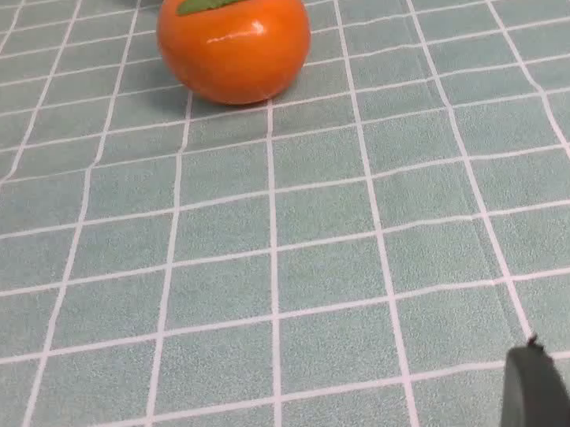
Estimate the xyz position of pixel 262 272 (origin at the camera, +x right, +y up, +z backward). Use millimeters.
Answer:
(-11, -28, -334)

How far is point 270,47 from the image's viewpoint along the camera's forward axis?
0.41 m

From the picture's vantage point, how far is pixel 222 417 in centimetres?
27.9

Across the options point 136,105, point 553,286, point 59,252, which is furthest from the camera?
point 136,105

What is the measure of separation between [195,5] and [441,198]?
18.3cm

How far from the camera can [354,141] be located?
397mm

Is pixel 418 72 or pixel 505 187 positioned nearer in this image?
pixel 505 187

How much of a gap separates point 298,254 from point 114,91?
0.22 meters

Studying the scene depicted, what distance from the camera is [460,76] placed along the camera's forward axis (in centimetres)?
42.5

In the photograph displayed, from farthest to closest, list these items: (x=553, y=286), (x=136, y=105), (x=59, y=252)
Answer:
1. (x=136, y=105)
2. (x=59, y=252)
3. (x=553, y=286)

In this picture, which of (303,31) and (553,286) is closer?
(553,286)

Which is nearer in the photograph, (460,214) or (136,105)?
(460,214)

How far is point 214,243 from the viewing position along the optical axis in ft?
1.17

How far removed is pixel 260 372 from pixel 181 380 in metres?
0.03

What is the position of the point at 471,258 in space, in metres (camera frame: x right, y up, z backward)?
(0.083, -0.020, -0.314)

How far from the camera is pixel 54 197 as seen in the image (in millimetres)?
414

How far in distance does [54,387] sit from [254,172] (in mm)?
152

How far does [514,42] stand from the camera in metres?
0.44

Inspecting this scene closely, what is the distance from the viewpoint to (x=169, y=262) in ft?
1.16

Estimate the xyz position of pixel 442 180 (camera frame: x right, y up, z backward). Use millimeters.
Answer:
(80, 17, -357)

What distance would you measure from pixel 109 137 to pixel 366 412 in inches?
10.23

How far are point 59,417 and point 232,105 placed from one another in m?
0.22

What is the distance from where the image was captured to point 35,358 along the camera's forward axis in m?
0.32
